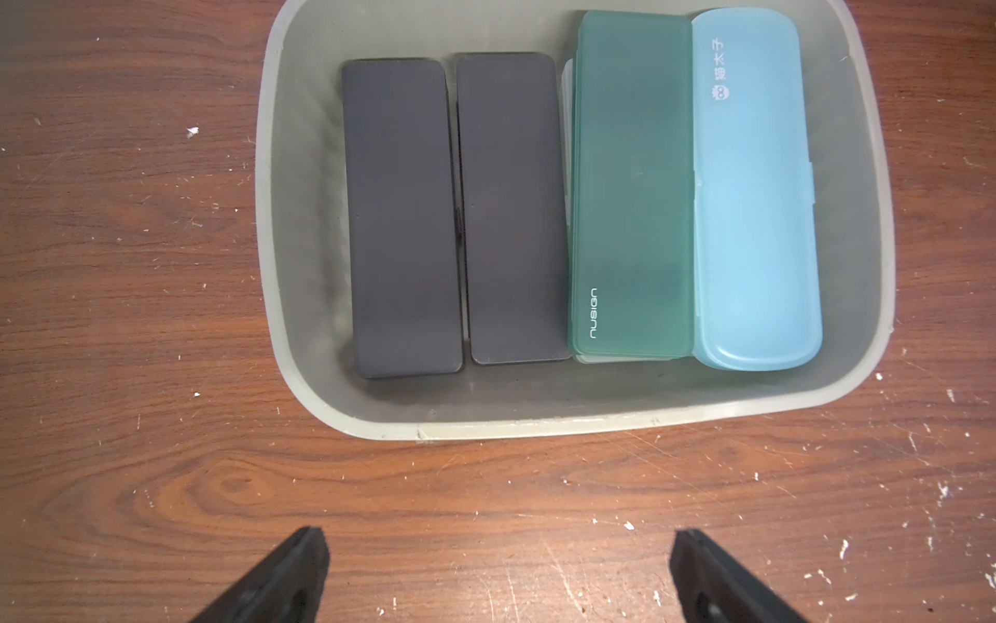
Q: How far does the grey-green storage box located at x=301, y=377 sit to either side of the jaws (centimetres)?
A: It comes to 10.4 cm to the left.
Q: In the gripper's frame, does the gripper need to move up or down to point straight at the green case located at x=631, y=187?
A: Move the gripper up.
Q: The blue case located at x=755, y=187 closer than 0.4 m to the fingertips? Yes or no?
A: Yes
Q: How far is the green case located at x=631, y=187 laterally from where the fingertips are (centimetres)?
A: Looks like 8.2 cm to the right.
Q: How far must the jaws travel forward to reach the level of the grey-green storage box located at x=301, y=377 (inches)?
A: 3.6 in along the approach axis.
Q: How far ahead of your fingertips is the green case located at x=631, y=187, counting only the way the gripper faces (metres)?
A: Still 0.165 m.
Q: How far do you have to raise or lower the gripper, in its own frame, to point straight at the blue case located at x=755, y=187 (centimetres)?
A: Move the gripper 6.3 cm up.
